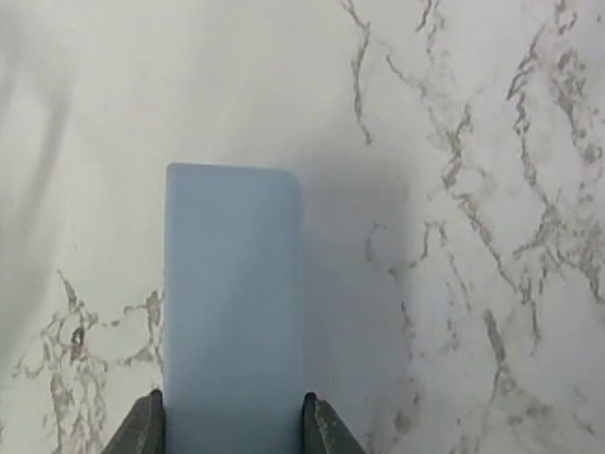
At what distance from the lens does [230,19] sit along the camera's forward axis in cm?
20.5

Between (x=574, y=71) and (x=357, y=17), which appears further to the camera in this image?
(x=357, y=17)

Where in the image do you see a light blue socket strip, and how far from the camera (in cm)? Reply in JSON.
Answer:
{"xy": [234, 314], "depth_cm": 14.1}

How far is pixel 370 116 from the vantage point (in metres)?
0.180

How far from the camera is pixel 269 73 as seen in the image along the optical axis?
0.196m

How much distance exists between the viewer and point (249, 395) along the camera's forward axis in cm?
13.7

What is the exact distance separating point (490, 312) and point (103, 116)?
12.8 cm

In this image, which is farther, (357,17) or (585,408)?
(357,17)

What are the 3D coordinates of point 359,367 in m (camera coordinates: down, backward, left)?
(0.033, -0.168, -0.013)

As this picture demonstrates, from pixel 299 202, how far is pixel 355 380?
0.148 feet

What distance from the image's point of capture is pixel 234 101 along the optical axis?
0.654ft

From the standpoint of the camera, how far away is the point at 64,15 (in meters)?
0.236

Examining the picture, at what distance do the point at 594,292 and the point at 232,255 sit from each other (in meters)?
0.073

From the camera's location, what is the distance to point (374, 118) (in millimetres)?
180

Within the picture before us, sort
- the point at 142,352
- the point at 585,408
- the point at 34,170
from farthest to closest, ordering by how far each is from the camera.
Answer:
1. the point at 34,170
2. the point at 142,352
3. the point at 585,408

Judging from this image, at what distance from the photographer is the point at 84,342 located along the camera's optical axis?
0.677ft

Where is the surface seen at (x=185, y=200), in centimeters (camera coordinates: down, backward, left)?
(-0.5, -14.7, 2.4)

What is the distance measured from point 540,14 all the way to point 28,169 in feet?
0.505
